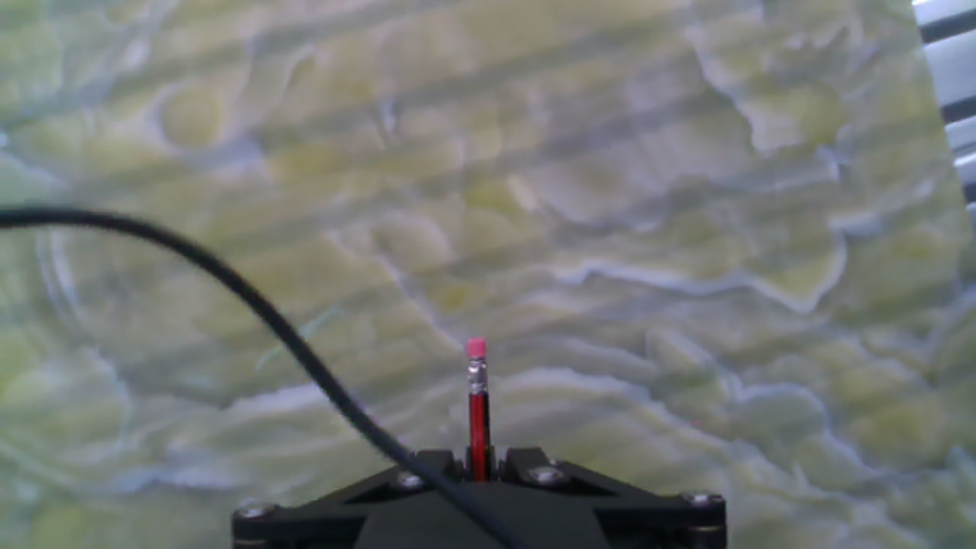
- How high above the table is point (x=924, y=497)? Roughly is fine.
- roughly 0.00 meters
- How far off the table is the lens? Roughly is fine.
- roughly 0.31 meters
